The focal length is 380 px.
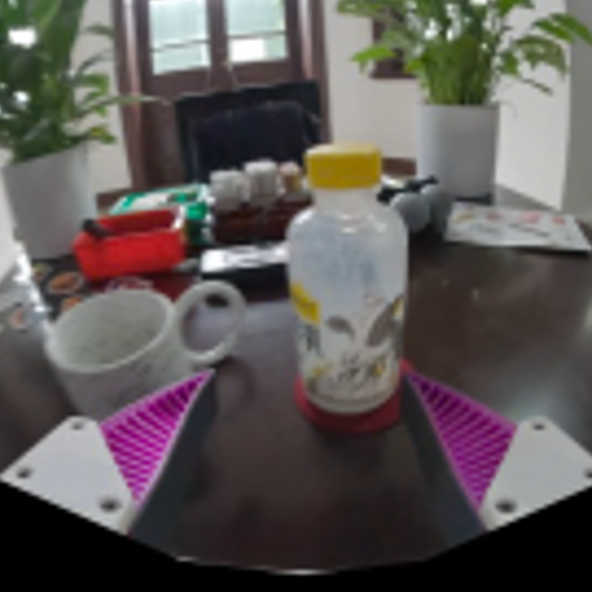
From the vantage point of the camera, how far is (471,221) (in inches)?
19.80

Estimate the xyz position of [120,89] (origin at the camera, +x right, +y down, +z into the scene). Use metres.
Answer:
(-1.552, -1.711, 2.717)

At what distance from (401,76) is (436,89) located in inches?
117.25

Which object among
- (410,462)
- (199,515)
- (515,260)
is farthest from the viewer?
(515,260)

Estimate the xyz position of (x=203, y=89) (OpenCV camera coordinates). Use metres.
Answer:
(-0.873, -1.866, 3.102)

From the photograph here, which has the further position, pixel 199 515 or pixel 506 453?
pixel 199 515

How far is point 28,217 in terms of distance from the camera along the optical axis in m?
0.471

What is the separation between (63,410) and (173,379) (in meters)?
0.124

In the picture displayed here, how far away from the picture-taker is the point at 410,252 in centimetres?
45.1

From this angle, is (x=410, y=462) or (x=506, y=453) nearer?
(x=506, y=453)

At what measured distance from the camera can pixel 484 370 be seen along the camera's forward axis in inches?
10.53

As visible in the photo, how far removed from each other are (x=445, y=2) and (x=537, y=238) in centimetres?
40.9

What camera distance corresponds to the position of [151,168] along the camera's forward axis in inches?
131.57

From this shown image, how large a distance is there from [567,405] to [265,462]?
212 mm

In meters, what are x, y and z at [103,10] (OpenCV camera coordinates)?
(-1.728, -2.355, 2.300)

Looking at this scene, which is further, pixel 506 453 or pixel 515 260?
pixel 515 260

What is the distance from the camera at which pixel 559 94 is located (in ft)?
2.926

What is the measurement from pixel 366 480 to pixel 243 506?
0.072 metres

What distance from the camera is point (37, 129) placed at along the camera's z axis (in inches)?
14.37

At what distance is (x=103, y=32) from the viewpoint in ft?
1.640

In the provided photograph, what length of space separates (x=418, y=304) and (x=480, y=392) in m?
0.125

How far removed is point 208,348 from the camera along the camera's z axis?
330 mm

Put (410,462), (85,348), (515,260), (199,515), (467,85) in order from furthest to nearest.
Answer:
(467,85), (515,260), (85,348), (410,462), (199,515)
